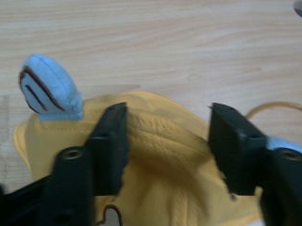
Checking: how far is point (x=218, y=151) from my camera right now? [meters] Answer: about 0.094 m
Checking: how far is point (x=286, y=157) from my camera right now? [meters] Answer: about 0.067 m
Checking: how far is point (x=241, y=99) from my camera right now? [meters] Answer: about 0.271 m
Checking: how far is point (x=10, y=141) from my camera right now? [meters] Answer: about 0.213 m
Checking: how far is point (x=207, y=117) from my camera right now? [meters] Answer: about 0.253 m
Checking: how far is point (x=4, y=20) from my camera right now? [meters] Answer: about 0.271 m
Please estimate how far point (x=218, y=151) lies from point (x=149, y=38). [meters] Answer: about 0.235 m
